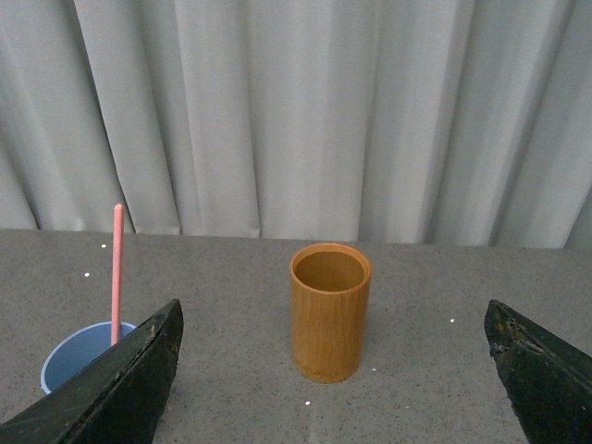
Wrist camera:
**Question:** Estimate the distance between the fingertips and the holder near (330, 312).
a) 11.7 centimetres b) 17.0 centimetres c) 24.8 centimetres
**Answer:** c)

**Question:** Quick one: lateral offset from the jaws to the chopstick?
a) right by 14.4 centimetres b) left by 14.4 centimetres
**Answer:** b)

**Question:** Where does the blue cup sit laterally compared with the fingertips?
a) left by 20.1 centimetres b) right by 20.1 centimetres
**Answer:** a)

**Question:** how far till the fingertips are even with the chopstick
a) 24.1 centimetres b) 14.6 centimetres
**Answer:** b)

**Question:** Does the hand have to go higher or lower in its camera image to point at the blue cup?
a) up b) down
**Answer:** b)

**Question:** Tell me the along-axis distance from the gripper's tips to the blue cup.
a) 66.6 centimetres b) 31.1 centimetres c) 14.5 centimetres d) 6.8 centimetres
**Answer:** c)

